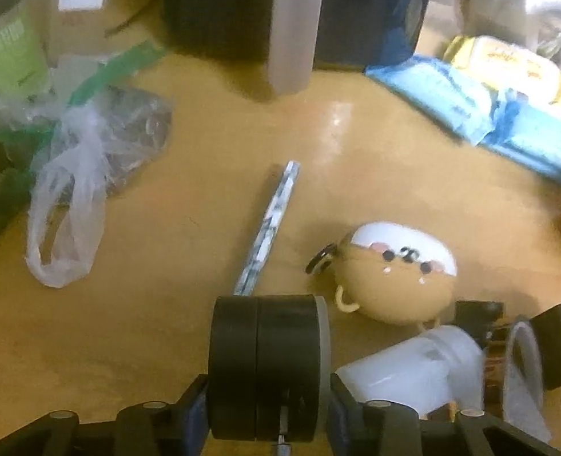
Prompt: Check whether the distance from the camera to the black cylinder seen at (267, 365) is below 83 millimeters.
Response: no

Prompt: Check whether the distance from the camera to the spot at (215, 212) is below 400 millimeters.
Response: yes

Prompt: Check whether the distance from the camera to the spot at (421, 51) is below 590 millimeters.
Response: yes

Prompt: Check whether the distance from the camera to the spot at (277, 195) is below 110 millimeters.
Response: no

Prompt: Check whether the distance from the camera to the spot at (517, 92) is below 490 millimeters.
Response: yes

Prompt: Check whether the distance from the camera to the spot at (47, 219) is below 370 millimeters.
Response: yes

